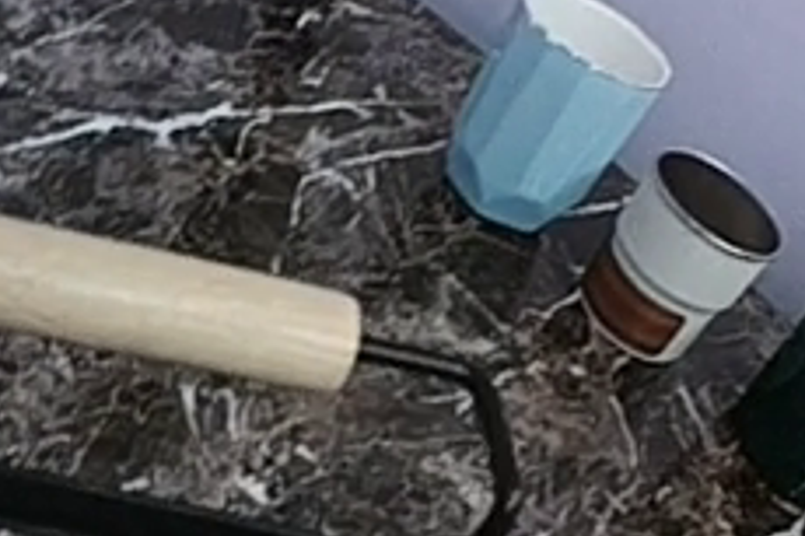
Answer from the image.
Question: Would the gripper, opening to 20 cm, be too small for the small white cup at pixel (694, 239)? True or false?
Answer: false

Question: Which way does the small white cup at pixel (694, 239) have to go in the picture to reach the light blue cup at pixel (572, 82)? Up or down?
Answer: up

Question: right or left: where does the light blue cup at pixel (572, 82) have to go to get to the small white cup at pixel (694, 239)?
Answer: right

Question: Is the light blue cup at pixel (572, 82) under 14 cm wide? True or false?
Answer: true

